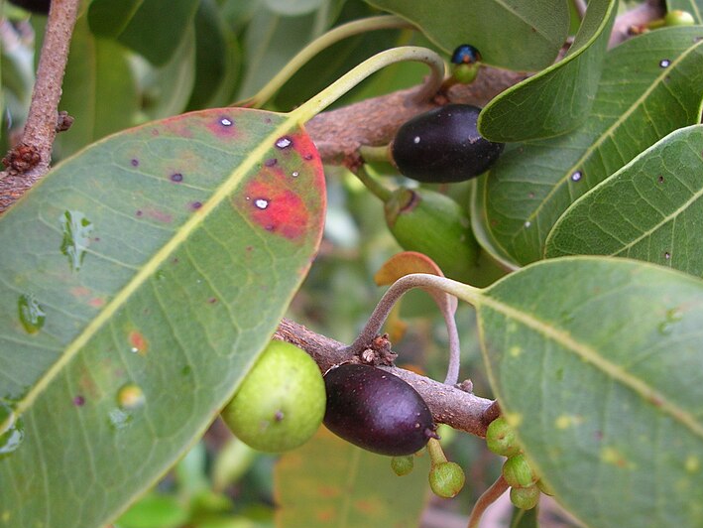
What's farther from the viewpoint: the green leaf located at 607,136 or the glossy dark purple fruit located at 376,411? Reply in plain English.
The green leaf, by depth.
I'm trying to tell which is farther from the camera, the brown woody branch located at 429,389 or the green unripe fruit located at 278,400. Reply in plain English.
That's the brown woody branch.
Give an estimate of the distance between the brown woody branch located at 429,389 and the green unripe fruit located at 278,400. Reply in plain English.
~2.7 centimeters
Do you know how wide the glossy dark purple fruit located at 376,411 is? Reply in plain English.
Best guess: 0.9 centimeters.
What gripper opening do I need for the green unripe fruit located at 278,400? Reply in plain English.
Roughly 1.2 centimeters.
